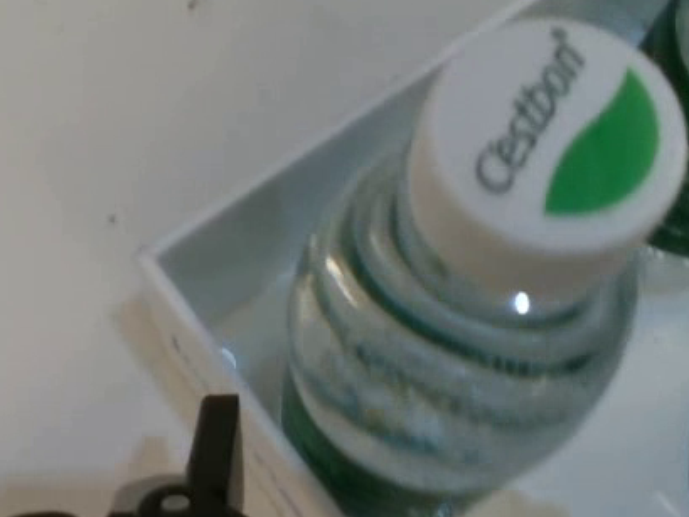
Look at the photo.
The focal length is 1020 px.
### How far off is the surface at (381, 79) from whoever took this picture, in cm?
35

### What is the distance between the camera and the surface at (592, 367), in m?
0.17

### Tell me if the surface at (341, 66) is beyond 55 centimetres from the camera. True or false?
False.

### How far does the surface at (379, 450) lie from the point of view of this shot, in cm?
19

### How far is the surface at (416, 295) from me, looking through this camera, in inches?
6

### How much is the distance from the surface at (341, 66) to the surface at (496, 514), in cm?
15

